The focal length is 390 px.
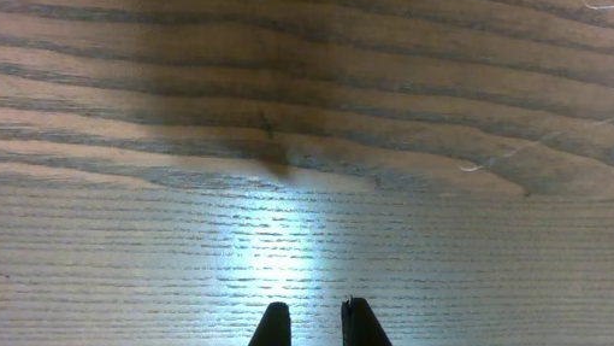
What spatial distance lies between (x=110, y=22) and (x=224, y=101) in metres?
0.04

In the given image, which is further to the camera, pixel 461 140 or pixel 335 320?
pixel 335 320

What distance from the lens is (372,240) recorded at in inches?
6.00

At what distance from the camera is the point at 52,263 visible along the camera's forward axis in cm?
14.9

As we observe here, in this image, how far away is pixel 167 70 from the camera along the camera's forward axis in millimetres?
131

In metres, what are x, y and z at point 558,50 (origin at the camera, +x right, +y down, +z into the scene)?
(0.090, -0.044, 0.133)

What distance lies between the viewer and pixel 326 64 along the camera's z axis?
0.13m

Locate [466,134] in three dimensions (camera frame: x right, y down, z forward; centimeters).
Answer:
(5.9, -1.4, 14.1)

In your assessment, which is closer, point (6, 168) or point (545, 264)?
point (6, 168)

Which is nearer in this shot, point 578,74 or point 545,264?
point 578,74

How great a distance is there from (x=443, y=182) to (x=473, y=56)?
4.7 cm

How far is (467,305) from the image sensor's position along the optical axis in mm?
164

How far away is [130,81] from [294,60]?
2.10 inches

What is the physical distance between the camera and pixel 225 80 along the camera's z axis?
0.434 ft

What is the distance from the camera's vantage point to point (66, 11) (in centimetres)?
12.5

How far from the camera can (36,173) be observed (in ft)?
0.46

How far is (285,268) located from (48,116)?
96 mm

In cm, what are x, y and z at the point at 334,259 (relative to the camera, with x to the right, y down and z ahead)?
(1.1, 3.4, 15.4)

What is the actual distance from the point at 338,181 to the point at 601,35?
0.11 metres

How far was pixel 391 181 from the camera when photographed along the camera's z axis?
14.5 centimetres

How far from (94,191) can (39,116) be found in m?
0.03
